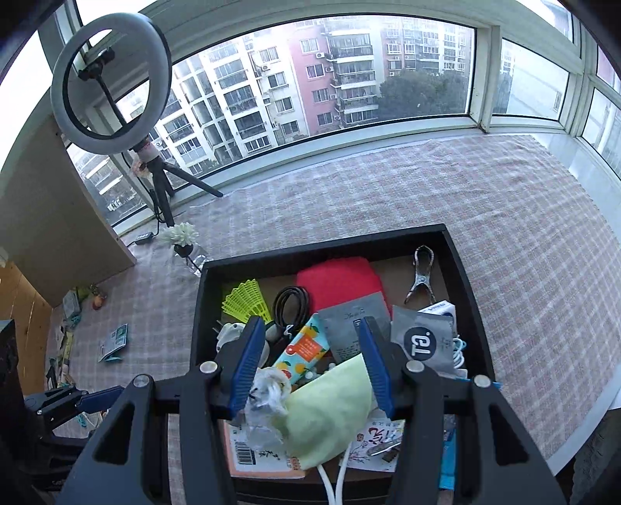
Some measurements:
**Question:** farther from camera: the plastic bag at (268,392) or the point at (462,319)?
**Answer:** The point at (462,319) lies farther out.

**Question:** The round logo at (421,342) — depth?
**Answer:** 20.7 centimetres.

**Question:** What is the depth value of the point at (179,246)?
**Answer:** It's about 33.6 centimetres away.

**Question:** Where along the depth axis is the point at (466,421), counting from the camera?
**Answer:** Roughly 5.1 centimetres.

